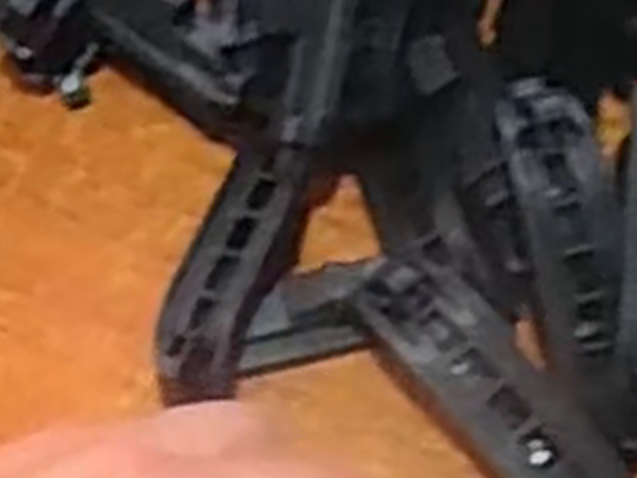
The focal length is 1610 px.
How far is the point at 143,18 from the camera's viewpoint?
33.2 cm

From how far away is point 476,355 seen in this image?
0.998ft

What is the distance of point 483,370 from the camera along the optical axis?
0.304m

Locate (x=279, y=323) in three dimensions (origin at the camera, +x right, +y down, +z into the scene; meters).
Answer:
(-0.008, 0.017, 0.320)

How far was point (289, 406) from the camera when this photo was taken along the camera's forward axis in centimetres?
32.2

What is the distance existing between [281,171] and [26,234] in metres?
0.060

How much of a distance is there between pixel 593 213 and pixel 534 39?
0.040 m

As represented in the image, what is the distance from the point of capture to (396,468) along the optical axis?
31.7 cm

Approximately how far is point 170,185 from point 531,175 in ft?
0.264

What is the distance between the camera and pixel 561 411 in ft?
0.996

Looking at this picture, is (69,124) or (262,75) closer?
(262,75)

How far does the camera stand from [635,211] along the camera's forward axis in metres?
0.306

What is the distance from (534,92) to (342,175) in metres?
0.049

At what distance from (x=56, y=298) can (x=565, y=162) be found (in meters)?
0.107

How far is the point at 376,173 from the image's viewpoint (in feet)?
1.094

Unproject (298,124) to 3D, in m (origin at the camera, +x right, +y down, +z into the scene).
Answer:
(-0.004, -0.022, 0.312)

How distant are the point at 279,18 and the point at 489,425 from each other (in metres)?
0.088

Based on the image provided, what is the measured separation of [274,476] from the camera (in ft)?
0.837

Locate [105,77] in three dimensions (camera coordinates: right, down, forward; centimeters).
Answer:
(-4.7, -3.5, 35.5)
